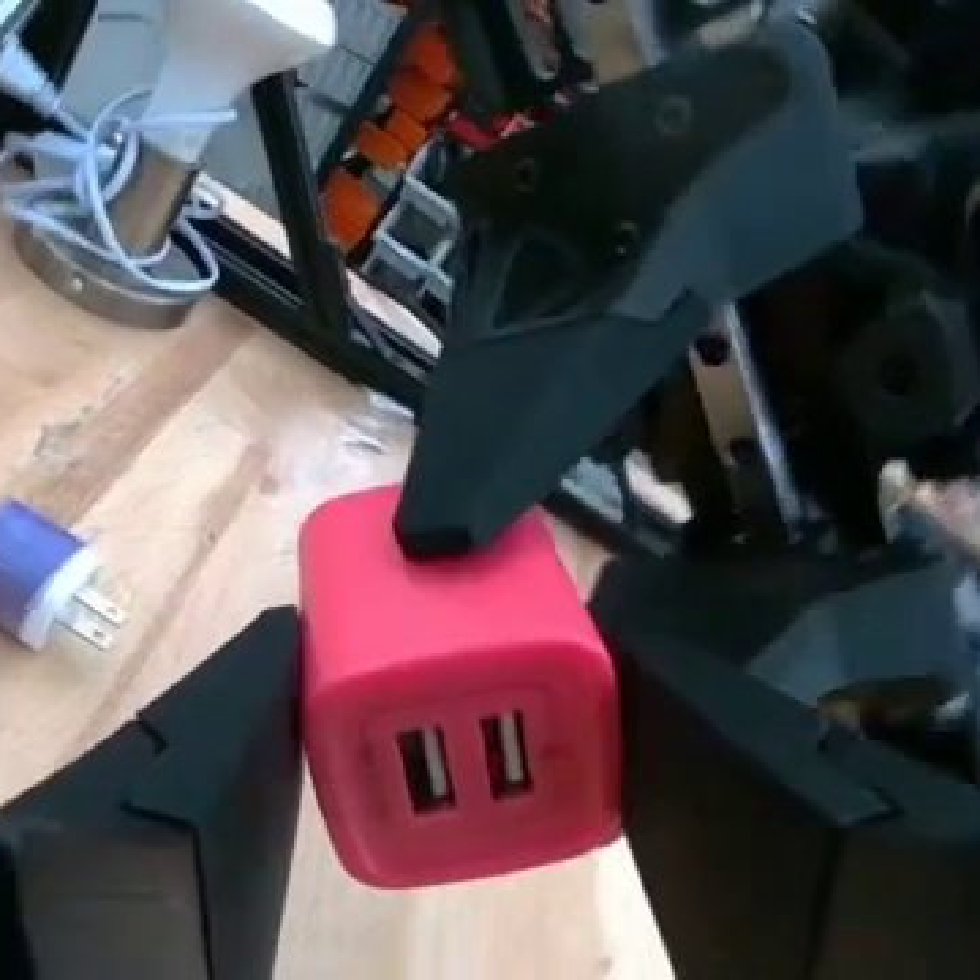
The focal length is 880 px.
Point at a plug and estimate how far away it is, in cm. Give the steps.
Pixel: (23, 567)
Opposite edges: (10, 632), (73, 533)
Size in the image = sqrt((73 - 10)^2 + (632 - 533)^2) = 117 px
Physical size: about 3.3 cm
Distance = focal length * physical size / size in the image = 880 * 3.3 / 117 = 24.8 cm
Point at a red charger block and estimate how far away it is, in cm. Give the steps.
Pixel: (458, 668)
Opposite edges: (304, 700), (609, 657)
Size in the image = sqrt((609 - 304)^2 + (700 - 657)^2) = 308 px
Physical size: about 3.0 cm
Distance = focal length * physical size / size in the image = 880 * 3.0 / 308 = 8.6 cm
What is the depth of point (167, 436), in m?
0.384
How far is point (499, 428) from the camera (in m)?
0.099
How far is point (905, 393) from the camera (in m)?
0.136
